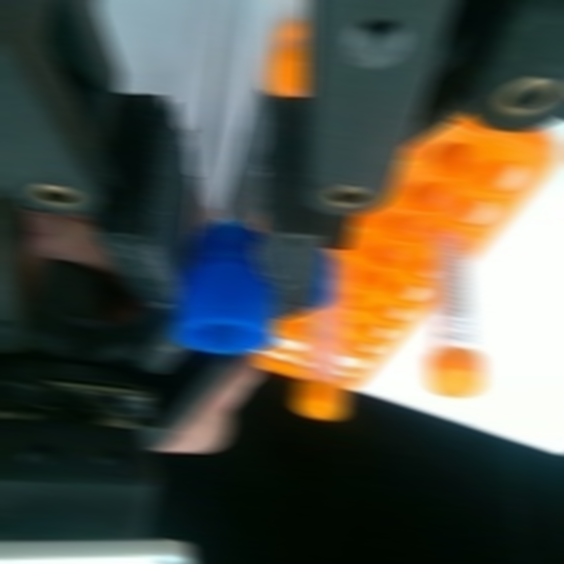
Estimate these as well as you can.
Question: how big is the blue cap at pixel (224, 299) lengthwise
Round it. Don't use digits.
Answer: Three centimetres

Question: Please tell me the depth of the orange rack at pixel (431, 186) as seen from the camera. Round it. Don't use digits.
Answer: Twenty-three centimetres

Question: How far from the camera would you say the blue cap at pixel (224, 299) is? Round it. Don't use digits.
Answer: Nine centimetres

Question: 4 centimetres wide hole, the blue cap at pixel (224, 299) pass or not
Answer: Yep

